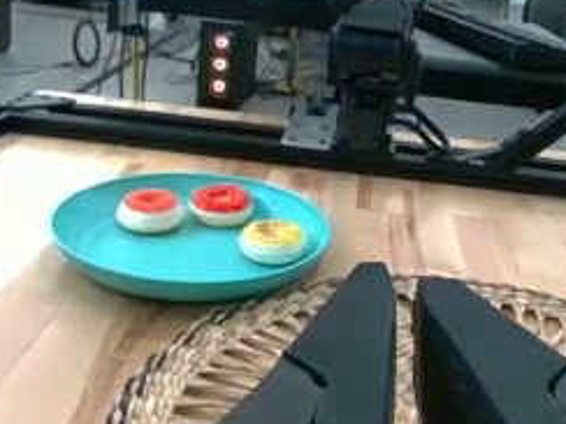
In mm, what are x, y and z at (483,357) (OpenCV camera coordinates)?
(20, 15, 75)

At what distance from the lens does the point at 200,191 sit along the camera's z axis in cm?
48.5

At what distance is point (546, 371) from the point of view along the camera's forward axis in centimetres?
7.2

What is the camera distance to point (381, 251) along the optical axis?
472 mm

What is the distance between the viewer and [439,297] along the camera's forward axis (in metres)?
0.091

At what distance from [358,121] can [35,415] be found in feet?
1.374

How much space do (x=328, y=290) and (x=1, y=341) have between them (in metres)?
0.160

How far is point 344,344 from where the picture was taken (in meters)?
0.078

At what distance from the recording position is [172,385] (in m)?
0.329

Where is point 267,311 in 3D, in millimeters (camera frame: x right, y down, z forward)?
(-7, 49, 380)

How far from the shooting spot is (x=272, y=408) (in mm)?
66

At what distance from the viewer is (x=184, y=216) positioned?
48.5 cm

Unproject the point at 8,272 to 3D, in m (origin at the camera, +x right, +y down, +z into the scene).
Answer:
(-0.141, 0.031, 0.404)

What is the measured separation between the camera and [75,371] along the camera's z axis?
0.338 meters
